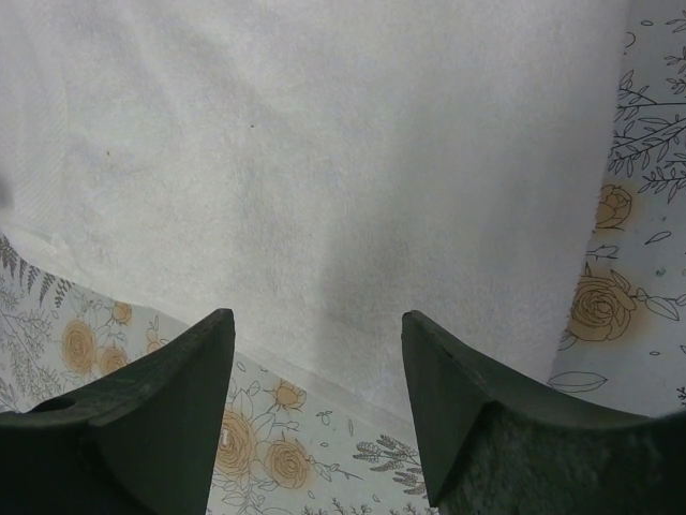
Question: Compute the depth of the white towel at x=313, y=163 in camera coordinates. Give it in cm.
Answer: roughly 22.1 centimetres

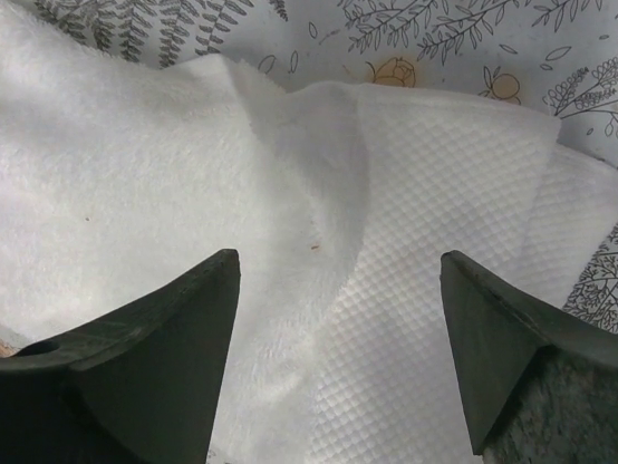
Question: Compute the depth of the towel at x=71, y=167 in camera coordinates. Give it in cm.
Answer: roughly 20.4 centimetres

